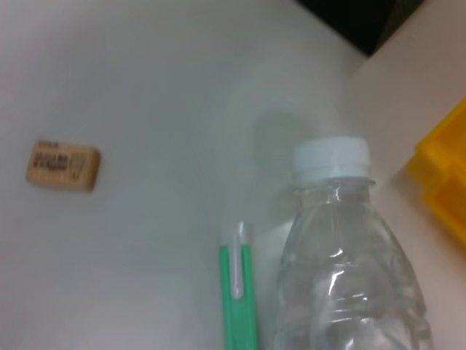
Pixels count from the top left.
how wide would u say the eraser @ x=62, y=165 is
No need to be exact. 2 cm
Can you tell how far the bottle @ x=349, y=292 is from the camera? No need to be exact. 18 cm
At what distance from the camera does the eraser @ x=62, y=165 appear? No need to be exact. 23 cm
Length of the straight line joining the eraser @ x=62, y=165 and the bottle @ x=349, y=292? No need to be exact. 15 cm
